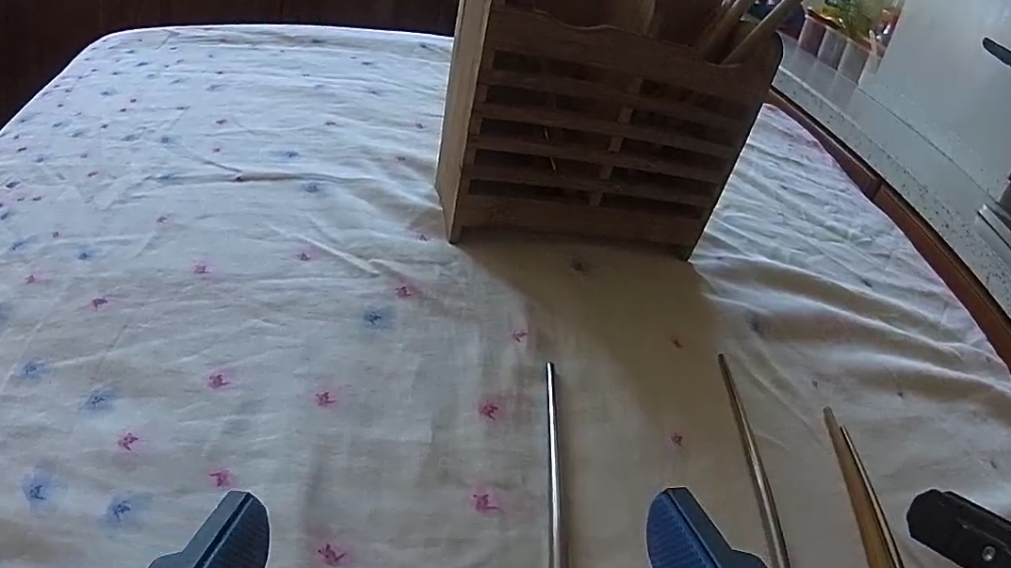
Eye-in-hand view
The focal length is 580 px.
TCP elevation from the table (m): 0.041
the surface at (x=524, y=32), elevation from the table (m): 0.103
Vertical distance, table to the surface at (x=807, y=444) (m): 0.000
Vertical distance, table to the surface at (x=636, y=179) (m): 0.041
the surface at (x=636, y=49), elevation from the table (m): 0.106
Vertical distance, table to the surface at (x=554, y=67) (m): 0.090
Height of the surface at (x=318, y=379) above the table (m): 0.000
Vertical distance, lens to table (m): 0.156
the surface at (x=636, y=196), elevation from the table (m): 0.031
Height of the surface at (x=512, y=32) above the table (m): 0.102
